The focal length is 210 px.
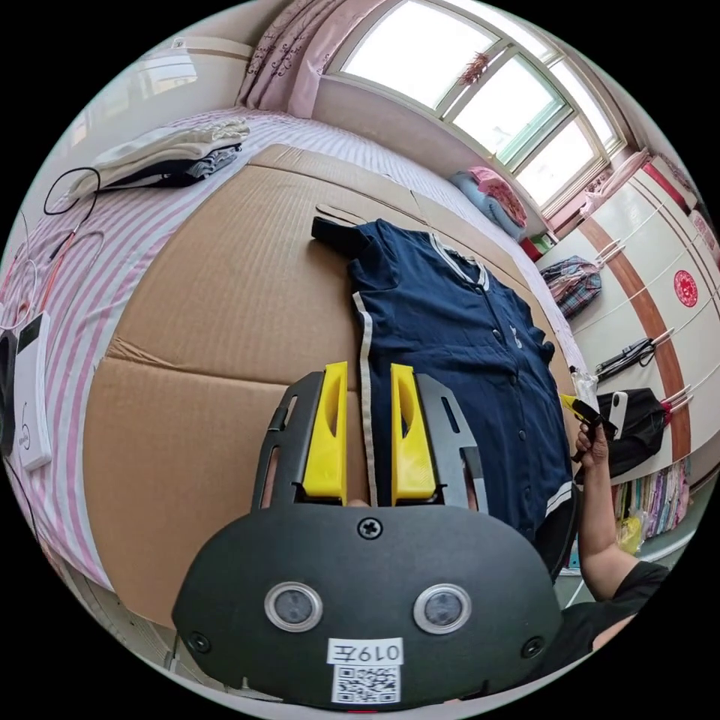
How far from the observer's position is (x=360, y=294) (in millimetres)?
239

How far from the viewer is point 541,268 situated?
1644 millimetres

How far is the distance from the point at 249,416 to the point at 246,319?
3.68 inches

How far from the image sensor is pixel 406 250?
358 mm

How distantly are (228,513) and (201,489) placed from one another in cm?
2.7

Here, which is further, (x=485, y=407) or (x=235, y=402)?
(x=485, y=407)

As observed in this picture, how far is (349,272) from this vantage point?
26.0 centimetres

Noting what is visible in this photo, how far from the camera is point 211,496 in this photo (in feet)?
0.379

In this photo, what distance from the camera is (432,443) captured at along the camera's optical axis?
75 mm

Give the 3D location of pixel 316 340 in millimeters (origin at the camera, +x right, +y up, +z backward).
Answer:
(-47, 25, -208)

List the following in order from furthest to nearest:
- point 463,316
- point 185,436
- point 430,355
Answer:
point 463,316, point 430,355, point 185,436

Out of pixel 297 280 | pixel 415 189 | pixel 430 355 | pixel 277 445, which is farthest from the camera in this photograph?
pixel 415 189

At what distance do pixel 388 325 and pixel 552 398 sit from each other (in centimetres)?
49.4

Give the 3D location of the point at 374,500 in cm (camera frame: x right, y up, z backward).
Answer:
(0.9, -12.0, -16.4)

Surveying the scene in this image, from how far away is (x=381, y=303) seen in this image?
0.242m

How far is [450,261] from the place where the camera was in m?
0.407

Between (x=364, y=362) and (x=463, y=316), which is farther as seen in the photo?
(x=463, y=316)

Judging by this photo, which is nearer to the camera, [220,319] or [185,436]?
[185,436]

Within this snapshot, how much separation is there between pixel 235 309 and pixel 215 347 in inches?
1.77

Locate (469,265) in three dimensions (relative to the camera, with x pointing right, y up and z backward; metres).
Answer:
(0.272, 0.255, -0.468)

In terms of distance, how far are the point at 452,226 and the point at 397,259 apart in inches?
18.29

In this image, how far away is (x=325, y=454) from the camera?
0.072 meters

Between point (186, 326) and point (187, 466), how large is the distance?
0.402 feet
